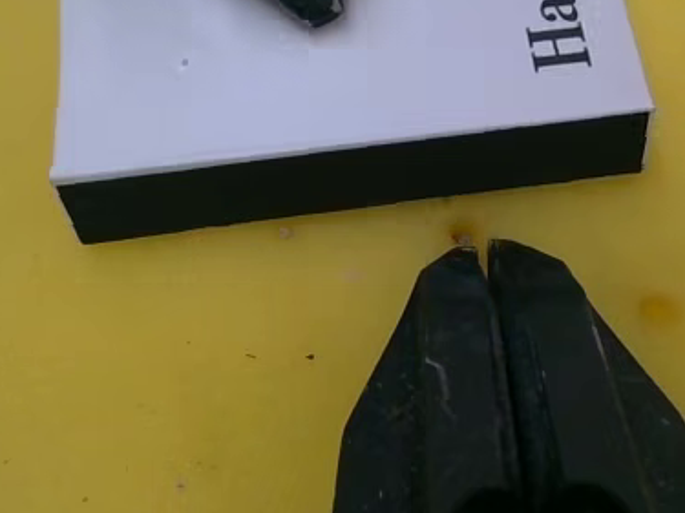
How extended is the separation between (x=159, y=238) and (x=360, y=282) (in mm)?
31

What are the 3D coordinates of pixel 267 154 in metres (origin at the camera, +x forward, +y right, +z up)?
(0.100, -0.010, 0.014)

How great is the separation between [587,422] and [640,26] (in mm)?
77

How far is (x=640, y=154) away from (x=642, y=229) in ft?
0.04

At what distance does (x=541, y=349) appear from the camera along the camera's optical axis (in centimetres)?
7.0

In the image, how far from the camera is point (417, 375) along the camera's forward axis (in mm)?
72

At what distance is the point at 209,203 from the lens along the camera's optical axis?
0.10 m

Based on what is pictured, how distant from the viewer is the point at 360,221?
0.11m

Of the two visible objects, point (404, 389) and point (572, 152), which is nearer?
point (404, 389)

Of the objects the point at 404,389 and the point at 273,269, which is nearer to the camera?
the point at 404,389

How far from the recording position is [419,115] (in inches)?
3.91

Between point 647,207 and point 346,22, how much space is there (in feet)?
0.17

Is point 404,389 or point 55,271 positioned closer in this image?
point 404,389

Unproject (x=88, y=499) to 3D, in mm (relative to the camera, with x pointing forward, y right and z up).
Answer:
(98, -32, -31)

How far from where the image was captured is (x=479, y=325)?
0.250ft

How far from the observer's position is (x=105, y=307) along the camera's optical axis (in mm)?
107

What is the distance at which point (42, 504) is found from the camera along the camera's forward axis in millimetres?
99

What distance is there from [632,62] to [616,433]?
0.06 m

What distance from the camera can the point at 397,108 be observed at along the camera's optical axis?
3.94 inches

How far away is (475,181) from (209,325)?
43 millimetres

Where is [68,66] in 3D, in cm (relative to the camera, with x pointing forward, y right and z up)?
(10.6, -3.9, 2.8)
